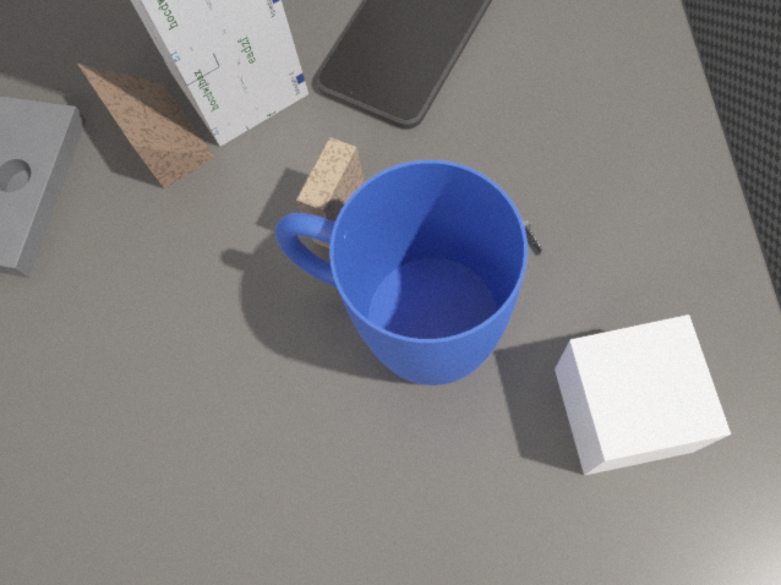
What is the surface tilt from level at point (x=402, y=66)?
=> Roughly 0 degrees
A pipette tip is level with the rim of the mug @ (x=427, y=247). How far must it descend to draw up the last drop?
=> Roughly 0.09 metres
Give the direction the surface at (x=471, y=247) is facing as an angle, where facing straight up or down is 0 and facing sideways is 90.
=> Roughly 85 degrees
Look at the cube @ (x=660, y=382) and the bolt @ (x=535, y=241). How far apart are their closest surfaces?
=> Roughly 0.06 metres
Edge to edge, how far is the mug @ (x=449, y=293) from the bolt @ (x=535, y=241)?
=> Roughly 0.03 metres
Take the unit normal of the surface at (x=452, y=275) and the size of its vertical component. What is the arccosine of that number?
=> Roughly 0 degrees
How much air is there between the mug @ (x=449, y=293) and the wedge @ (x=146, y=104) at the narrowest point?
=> Roughly 0.10 metres
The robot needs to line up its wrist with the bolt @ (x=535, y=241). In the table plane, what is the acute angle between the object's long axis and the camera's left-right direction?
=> Roughly 64 degrees
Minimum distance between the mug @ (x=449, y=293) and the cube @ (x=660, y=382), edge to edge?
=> Roughly 0.03 metres
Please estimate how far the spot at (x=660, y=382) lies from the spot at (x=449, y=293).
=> Roughly 0.12 metres
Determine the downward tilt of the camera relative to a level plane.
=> Roughly 70 degrees
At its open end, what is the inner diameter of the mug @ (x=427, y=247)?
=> Roughly 0.08 metres
